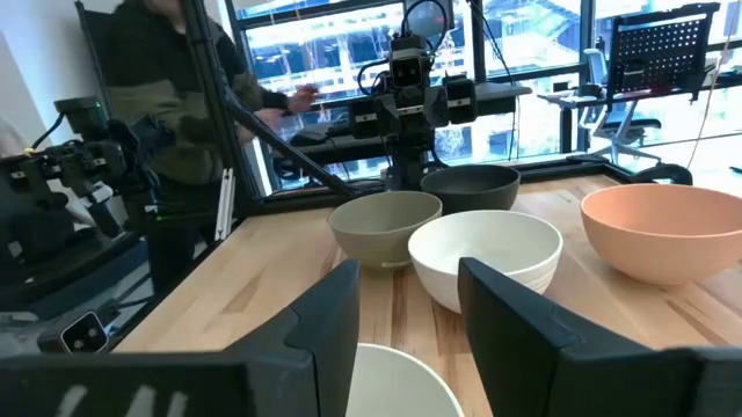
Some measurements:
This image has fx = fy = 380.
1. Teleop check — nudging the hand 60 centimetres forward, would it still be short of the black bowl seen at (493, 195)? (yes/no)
no
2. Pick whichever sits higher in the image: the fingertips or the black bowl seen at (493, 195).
the black bowl seen at (493, 195)
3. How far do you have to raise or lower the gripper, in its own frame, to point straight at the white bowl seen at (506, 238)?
down: 12.6 centimetres
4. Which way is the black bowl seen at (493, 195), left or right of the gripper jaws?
right
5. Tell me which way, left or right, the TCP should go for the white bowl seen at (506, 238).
right
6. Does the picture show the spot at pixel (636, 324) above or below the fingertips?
below
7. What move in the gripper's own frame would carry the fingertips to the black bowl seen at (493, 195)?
right: 14.7 centimetres, down: 10.8 centimetres, forward: 39.6 centimetres
